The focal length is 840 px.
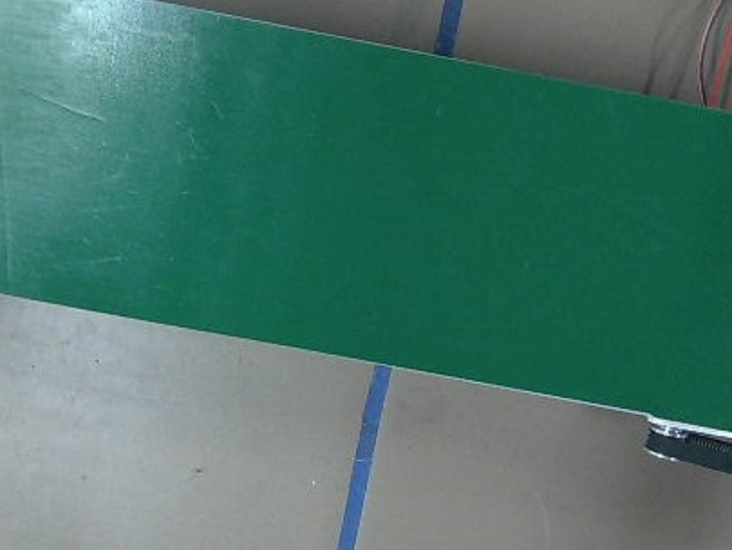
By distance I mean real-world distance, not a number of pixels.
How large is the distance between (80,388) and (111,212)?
0.441 ft

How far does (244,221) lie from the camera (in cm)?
40.0

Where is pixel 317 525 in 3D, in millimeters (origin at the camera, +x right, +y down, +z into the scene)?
(-29, 147, 492)

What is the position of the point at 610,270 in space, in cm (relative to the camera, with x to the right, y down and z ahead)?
(11.5, -0.2, 39.4)

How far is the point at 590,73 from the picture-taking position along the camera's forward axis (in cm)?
45.2

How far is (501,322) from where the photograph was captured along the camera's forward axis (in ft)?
1.310

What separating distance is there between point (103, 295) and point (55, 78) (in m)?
0.103

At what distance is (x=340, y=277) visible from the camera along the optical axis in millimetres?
401

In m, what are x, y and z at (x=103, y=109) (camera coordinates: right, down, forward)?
(-0.122, -0.077, 0.397)

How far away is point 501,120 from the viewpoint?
38.6 cm

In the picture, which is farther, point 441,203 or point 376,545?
point 376,545

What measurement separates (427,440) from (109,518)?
0.193 meters

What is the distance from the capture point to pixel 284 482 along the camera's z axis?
489 millimetres

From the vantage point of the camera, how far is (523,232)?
0.393 metres

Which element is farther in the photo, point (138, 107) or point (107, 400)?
point (107, 400)

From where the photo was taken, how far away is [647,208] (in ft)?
1.276

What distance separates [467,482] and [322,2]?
0.280m

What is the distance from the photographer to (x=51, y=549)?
50.1 cm

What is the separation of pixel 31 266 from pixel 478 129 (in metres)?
0.221

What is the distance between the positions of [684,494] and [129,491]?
32.4 cm

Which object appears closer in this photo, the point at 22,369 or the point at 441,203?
the point at 441,203
